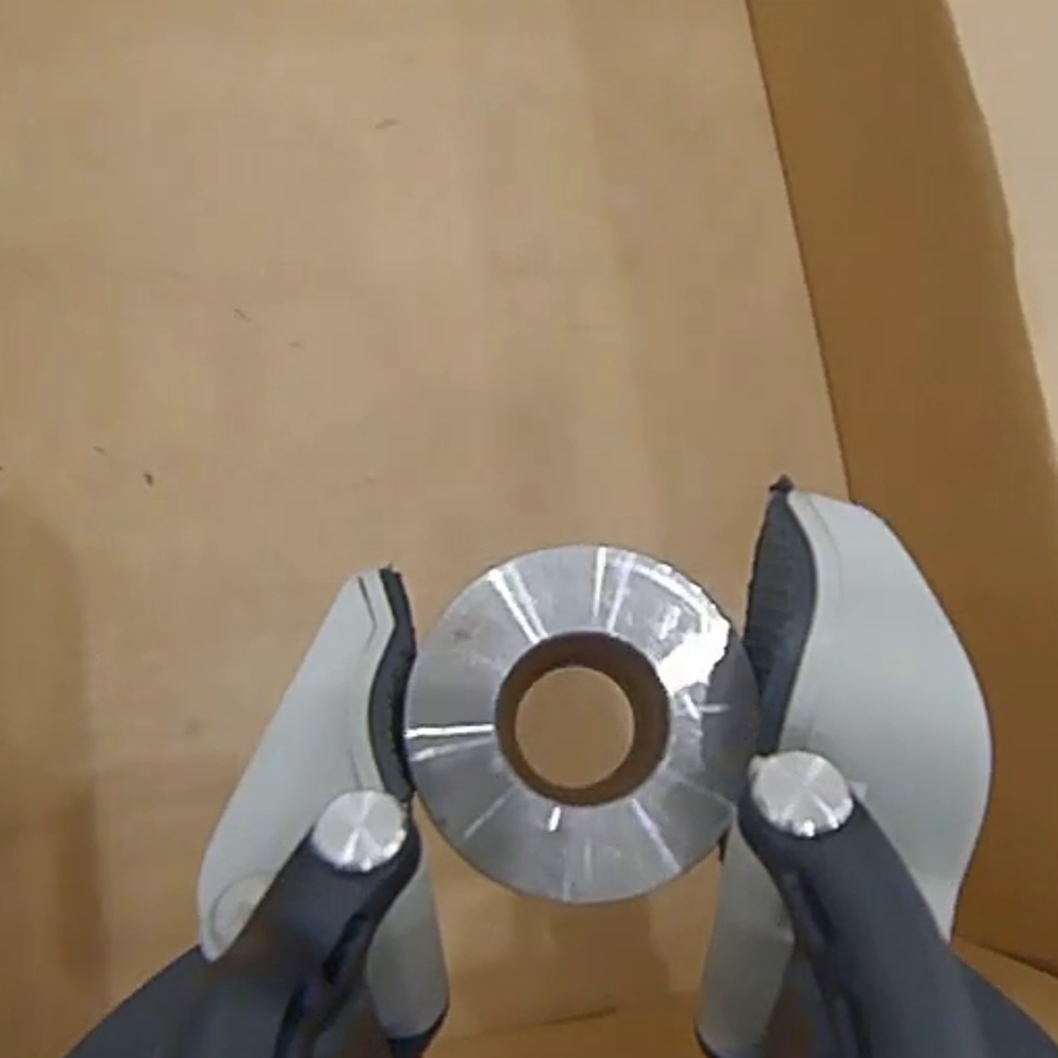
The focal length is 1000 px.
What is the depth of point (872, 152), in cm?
20.5
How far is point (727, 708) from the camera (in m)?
0.12
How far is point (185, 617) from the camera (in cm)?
20.3
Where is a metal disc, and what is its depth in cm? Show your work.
Position in the image: (617, 613)
Edge pixels: (531, 895), (625, 551)
Size in pixels = sqrt((625 - 531)**2 + (895 - 551)**2) = 357 px
Actual size ~ 4.1 cm
Distance from the camera = focal length * actual size / size in pixels = 1000 * 4.1 / 357 = 11.5 cm
